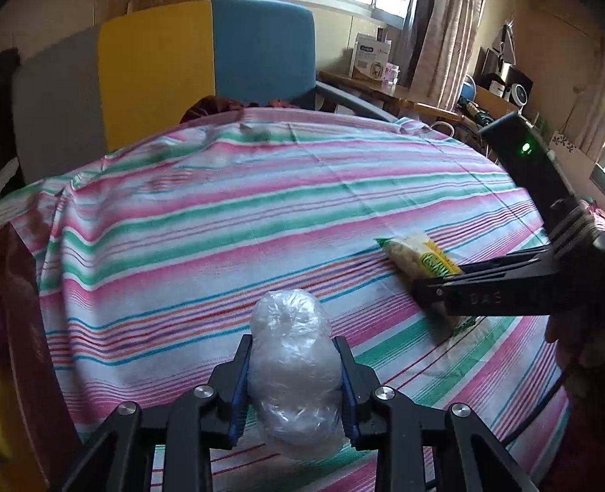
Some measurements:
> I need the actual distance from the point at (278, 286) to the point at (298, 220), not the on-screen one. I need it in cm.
8.0
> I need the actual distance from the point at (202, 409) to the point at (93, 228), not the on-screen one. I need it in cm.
24.1
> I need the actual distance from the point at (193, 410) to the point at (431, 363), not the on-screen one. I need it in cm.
15.5
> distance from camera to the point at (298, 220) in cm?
24.1
